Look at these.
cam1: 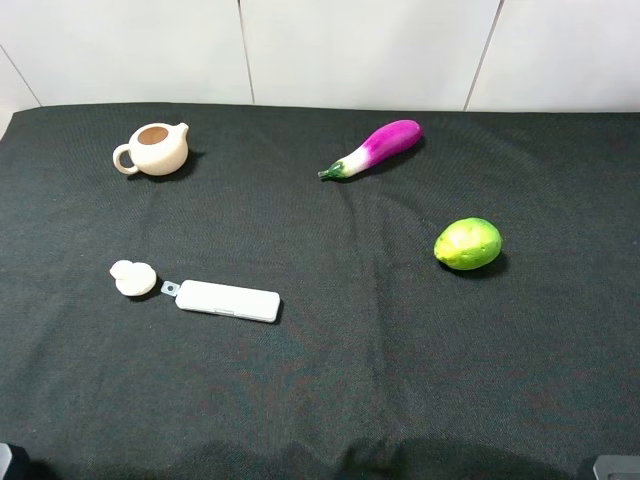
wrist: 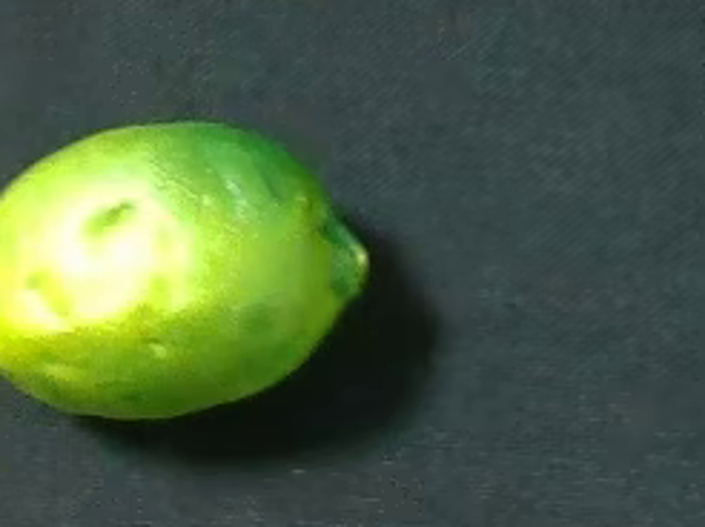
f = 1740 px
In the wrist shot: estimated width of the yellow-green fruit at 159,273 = 0.07 m
